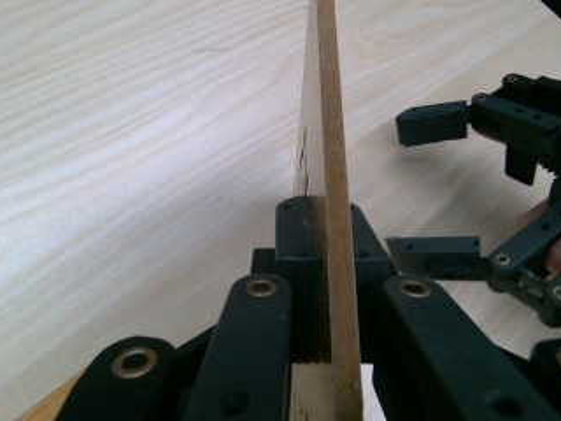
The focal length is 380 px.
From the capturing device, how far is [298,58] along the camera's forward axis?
0.871 feet

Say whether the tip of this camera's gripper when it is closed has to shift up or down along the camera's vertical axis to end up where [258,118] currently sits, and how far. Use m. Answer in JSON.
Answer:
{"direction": "up", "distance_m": 0.064}

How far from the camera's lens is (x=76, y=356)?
161mm

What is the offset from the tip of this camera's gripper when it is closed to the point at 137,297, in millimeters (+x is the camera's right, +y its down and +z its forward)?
(-77, 34, 64)

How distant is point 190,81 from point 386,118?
134 mm

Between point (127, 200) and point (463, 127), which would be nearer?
point (127, 200)

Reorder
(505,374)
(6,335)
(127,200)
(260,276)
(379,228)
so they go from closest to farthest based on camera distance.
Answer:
1. (505,374)
2. (260,276)
3. (6,335)
4. (127,200)
5. (379,228)

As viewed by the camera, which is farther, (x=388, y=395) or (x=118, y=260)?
(x=118, y=260)

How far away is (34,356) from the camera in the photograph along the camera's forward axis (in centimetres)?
15.7

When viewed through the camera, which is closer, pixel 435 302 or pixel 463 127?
pixel 435 302

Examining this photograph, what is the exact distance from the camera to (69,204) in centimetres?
18.6

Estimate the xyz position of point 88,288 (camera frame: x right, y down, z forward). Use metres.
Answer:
(-0.088, 0.036, 0.173)

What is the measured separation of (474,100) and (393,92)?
0.225 feet

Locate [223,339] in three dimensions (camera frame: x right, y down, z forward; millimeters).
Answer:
(-9, 21, 61)

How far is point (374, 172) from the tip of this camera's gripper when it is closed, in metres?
0.14

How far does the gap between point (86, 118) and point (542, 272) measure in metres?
0.23

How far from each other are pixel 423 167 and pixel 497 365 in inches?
8.50

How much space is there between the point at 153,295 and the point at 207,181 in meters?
0.07

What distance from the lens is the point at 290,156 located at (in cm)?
23.0

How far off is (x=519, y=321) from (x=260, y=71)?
0.22m

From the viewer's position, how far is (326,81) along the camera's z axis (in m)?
0.09

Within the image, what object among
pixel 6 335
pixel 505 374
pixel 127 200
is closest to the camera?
pixel 505 374

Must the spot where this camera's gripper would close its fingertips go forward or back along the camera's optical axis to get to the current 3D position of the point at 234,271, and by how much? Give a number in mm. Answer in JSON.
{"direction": "forward", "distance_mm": 81}

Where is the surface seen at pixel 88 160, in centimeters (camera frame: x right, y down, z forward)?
(-10.0, -2.6, 19.7)

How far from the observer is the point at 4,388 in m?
0.15

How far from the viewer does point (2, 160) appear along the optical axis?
187 millimetres

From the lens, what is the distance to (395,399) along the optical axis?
6.8cm
